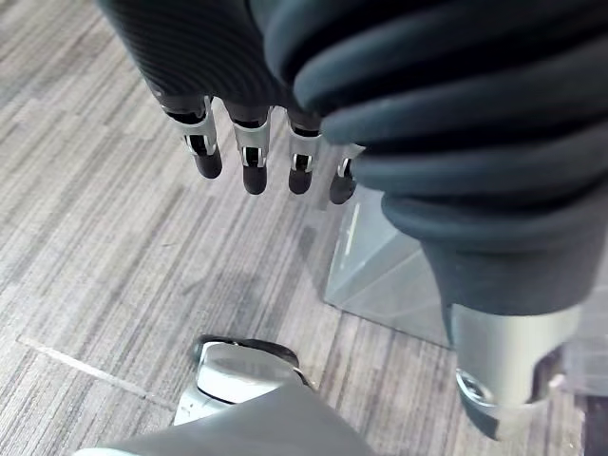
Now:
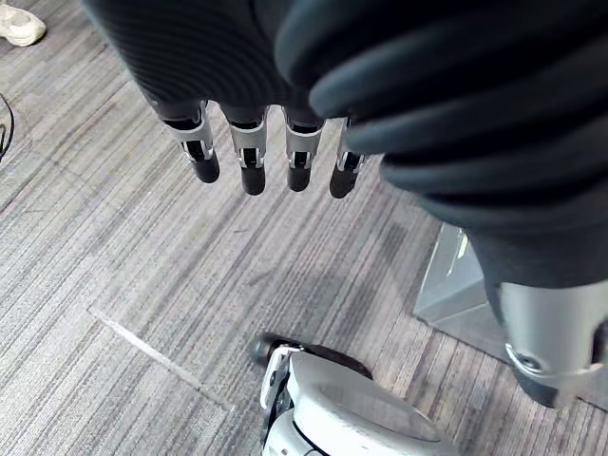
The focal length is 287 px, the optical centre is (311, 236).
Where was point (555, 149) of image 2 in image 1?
on the gripper
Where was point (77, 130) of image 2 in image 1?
out of view
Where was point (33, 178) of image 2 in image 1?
out of view
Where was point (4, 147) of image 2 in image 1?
out of view
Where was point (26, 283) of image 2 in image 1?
out of view
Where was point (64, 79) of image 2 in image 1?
out of view
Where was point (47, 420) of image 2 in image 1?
out of view
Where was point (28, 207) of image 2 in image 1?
out of view
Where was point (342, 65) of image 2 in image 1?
on the gripper
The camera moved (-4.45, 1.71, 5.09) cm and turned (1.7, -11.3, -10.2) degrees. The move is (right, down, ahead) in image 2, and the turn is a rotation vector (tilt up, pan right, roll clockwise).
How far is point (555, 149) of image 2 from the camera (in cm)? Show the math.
Same point in image 1: it moves with the camera, so can't triangulate
Estimated depth ≈ 6.0 cm
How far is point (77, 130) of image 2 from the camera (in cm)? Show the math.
Same point in image 1: out of view, so can't triangulate
Estimated depth ≈ 66.4 cm
